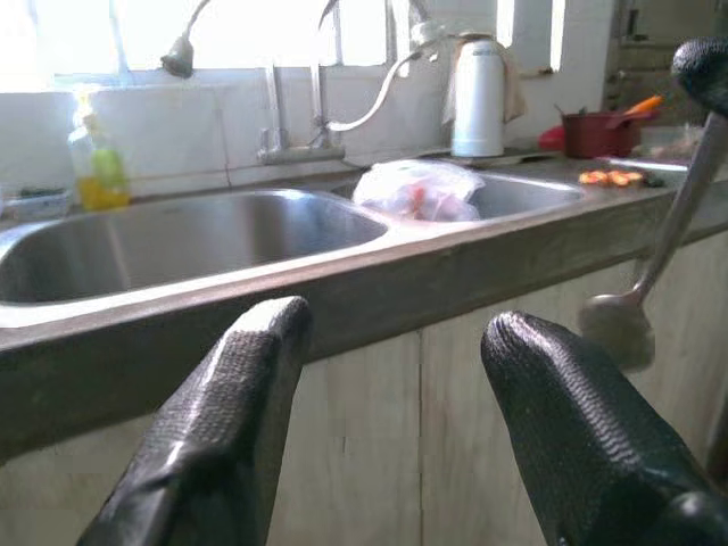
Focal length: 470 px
Tell me: the spot at pixel 242,179 or the spot at pixel 237,276, which is nearer the camera? Tell me briefly.
Going with the spot at pixel 237,276.

From the camera, how far is the spot at pixel 585,121, in centimetres? Round it. Tell me briefly.
Around 100 cm.

Find out if the spot at pixel 334,275 is farther than 90 cm from the camera
Reply YES or NO.
NO.

Work out how far the spot at pixel 237,276 is from the spot at pixel 587,350. Report lengths in centimetres. Round it. Tell me briefly.
Estimated: 37 cm.

